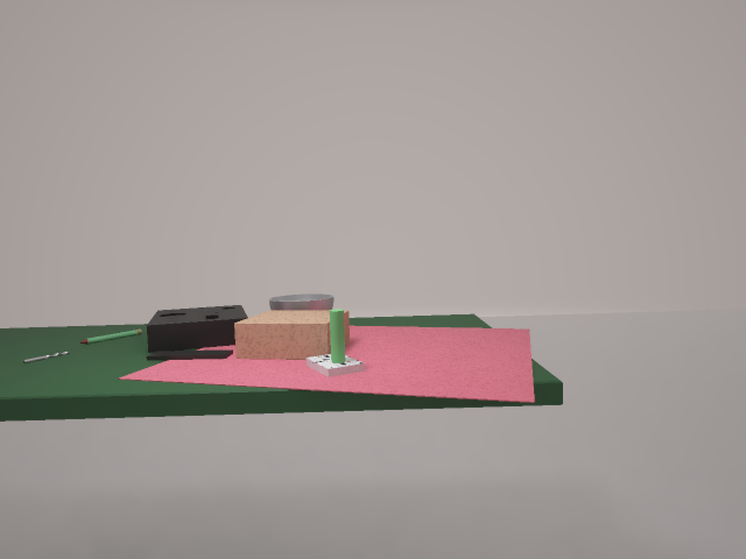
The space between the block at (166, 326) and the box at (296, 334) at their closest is 1.1 inches.
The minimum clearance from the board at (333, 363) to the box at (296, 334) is 0.3 inches.
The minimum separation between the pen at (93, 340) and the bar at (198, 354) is 7.8 inches.
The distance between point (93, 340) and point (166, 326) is 7.6 inches.
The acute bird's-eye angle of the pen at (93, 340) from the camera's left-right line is 57°.
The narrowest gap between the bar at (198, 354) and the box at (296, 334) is 0.6 inches.
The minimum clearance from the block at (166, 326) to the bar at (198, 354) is 1.0 inches.
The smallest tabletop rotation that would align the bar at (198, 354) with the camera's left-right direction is 3°.
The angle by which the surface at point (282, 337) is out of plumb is 0°.
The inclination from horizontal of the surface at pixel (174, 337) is 90°.
